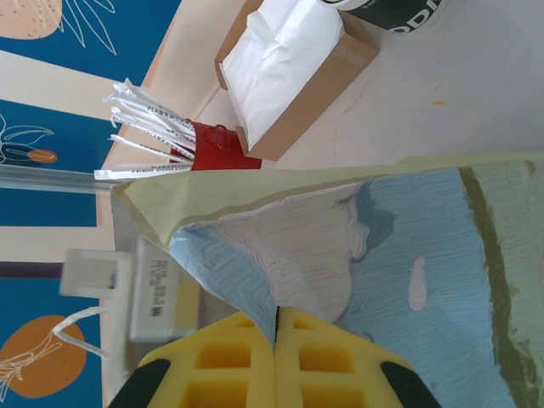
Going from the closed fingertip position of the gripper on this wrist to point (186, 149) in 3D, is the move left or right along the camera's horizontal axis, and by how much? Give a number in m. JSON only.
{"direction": "left", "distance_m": 0.133}

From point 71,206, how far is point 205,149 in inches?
23.46

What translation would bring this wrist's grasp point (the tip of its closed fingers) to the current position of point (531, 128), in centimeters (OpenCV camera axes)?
(20.1, -9.2, 16.2)

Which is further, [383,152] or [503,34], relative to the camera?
[383,152]

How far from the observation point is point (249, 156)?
516 millimetres

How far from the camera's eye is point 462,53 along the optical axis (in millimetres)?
299

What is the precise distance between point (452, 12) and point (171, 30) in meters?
0.42

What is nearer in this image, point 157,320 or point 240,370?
point 240,370

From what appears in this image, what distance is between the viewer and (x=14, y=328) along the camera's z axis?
704mm

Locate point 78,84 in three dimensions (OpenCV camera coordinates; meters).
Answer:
(-0.353, -0.220, 0.610)

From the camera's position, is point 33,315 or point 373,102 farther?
point 33,315

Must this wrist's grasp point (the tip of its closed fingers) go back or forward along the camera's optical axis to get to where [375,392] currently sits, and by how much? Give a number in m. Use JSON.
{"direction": "back", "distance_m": 0.038}

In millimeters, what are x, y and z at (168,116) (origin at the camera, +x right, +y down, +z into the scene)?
(-146, -125, 478)

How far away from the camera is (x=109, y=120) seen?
719 mm

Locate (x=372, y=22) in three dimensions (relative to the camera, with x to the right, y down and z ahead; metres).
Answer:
(0.097, -0.172, 0.315)

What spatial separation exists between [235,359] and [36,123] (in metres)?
0.80

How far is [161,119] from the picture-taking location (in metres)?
0.48

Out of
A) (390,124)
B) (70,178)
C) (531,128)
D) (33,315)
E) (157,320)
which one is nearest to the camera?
(157,320)

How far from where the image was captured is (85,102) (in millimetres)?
656

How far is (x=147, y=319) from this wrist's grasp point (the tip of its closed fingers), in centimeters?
5.5

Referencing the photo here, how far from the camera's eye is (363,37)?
1.175ft

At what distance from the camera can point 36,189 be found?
32.95 inches

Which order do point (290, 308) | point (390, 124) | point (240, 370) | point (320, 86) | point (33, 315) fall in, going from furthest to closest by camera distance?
1. point (33, 315)
2. point (320, 86)
3. point (390, 124)
4. point (290, 308)
5. point (240, 370)

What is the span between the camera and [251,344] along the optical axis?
2.77 inches

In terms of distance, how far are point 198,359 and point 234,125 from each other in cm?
57.2

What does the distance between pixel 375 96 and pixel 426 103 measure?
0.06 meters

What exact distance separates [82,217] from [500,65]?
0.93 m
